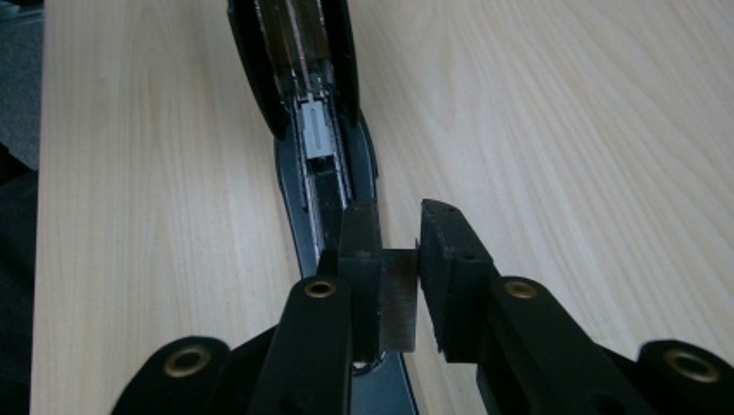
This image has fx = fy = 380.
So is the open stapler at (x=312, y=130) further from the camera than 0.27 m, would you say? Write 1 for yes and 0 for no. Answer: 0
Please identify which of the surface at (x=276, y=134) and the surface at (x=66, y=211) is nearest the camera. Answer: the surface at (x=276, y=134)
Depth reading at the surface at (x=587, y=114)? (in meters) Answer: about 0.219 m
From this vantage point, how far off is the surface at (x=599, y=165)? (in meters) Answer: about 0.209 m
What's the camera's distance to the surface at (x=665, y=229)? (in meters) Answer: about 0.197 m
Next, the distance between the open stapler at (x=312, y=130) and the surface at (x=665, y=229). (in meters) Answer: about 0.190 m
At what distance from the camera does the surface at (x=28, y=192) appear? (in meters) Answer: about 0.243 m
